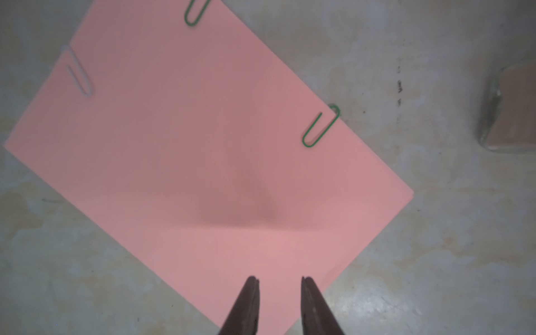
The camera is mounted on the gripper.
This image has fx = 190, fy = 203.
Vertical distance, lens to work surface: 11.1 cm
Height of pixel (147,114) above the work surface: 0.0 cm
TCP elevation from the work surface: 2.3 cm
